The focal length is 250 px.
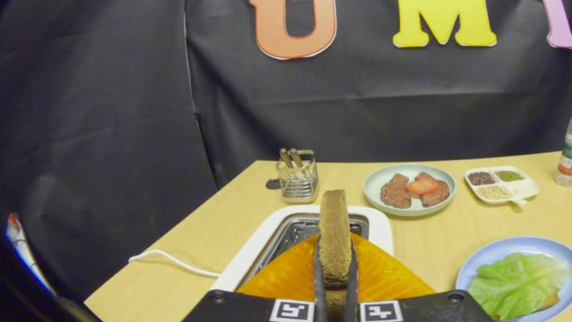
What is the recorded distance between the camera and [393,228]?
39.4cm

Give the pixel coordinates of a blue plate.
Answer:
[569,260]

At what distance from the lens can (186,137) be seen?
85.1cm

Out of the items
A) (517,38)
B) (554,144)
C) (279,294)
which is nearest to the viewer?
(279,294)

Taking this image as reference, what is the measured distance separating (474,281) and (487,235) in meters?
0.137

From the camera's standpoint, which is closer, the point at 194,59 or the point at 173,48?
the point at 173,48

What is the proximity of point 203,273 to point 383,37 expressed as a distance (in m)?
0.813

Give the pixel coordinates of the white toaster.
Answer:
[266, 240]

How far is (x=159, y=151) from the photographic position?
2.488 feet

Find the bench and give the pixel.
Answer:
[569,214]

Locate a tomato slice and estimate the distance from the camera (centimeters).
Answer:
(422, 185), 46.9 centimeters

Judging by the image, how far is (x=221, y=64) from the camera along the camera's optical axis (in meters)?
0.765

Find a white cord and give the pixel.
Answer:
[200, 271]

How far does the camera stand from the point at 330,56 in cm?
69.5

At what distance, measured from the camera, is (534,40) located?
0.395m

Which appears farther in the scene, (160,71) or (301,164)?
(160,71)

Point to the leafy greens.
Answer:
[516, 281]

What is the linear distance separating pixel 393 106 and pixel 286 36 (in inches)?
17.07

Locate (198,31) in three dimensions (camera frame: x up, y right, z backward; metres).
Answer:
(0.495, -0.346, -0.728)

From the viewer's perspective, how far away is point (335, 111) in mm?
759

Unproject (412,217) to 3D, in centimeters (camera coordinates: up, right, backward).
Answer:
(-13.0, 22.6, -40.7)

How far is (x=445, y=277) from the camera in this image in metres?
0.253

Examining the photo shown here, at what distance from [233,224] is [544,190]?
2.247ft
